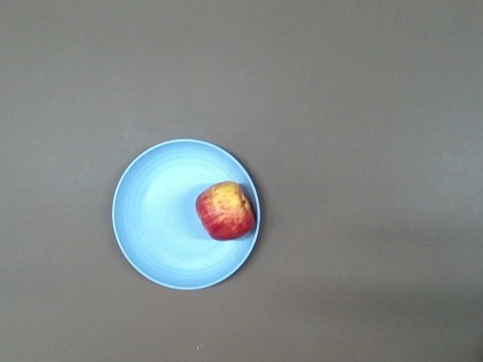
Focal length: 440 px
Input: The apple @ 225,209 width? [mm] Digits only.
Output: 63
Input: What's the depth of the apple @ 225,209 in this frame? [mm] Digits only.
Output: 530
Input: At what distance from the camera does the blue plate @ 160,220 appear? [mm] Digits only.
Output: 613
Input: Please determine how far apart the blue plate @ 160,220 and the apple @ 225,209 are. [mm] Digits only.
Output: 122
